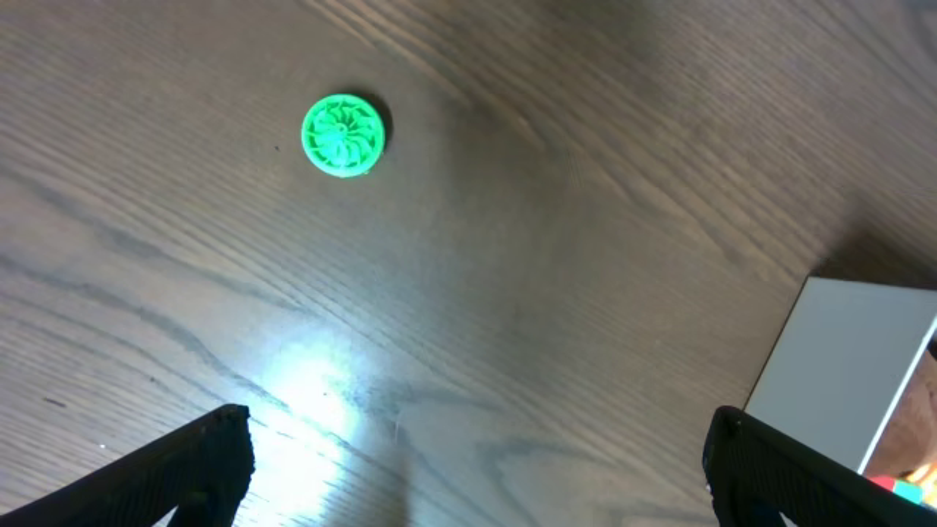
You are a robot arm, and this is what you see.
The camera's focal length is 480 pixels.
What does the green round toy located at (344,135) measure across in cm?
5.3

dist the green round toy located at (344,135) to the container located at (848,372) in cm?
35.9

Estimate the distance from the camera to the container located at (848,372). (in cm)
30.6

